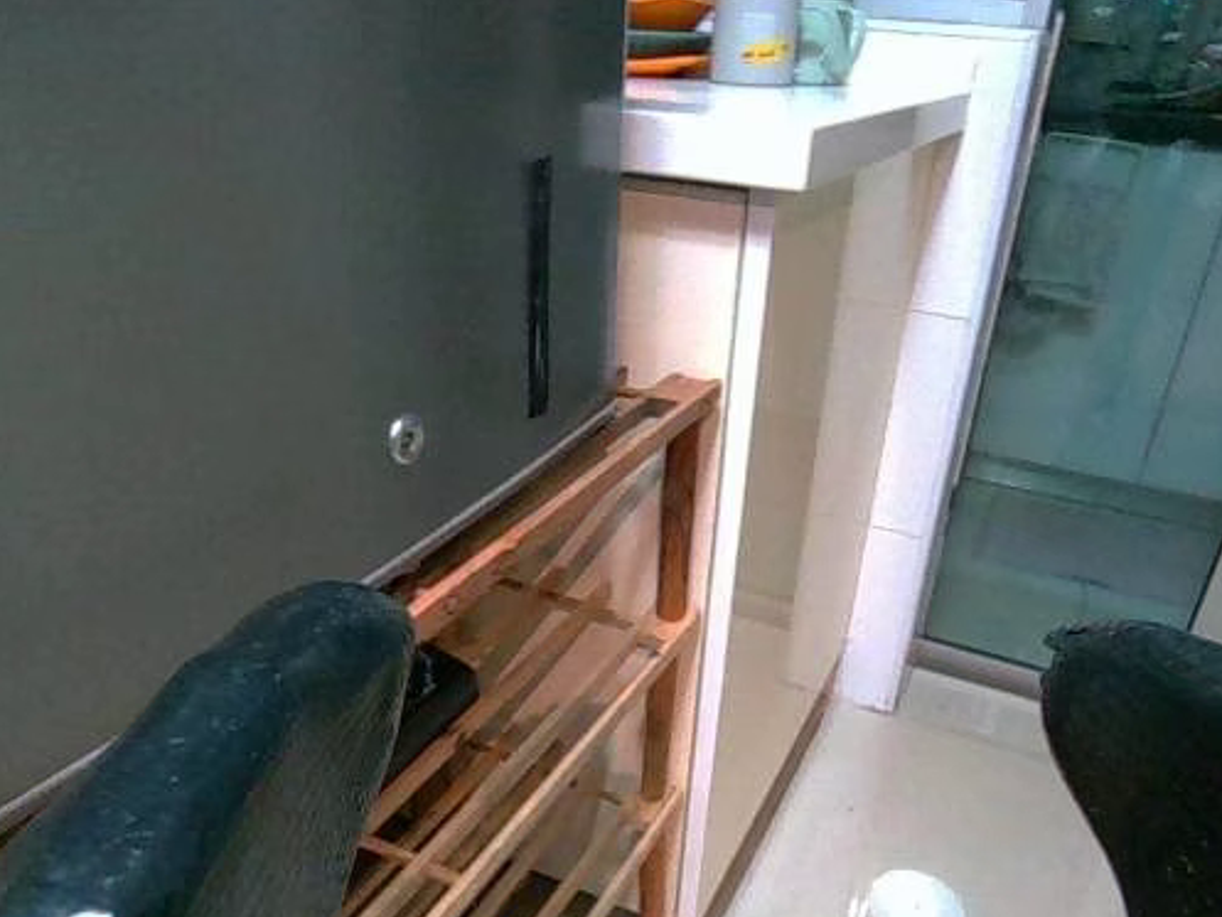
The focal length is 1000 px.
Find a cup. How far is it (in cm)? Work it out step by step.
Location: (751, 25)
Endpoints: (714, 35), (795, 39)
Size in pixels = sqrt((795 - 714)^2 + (39 - 35)^2) = 81 px
Actual size ≈ 7.4 cm
Distance from the camera = focal length * actual size / size in pixels = 1000 * 7.4 / 81 = 91.4 cm
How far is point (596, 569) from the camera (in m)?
0.696
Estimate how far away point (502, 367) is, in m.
0.469
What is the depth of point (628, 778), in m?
0.824
